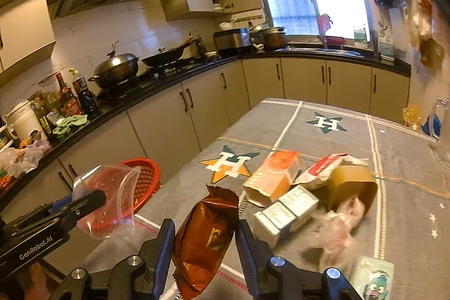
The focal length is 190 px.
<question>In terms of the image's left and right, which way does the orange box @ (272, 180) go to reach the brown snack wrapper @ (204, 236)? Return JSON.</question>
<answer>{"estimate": "left"}</answer>
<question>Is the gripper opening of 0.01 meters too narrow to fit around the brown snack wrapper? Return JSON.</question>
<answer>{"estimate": true}</answer>
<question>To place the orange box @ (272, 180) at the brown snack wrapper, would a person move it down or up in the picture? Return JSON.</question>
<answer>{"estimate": "down"}</answer>
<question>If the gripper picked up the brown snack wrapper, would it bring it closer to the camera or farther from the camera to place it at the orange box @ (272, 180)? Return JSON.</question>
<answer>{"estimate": "farther"}</answer>
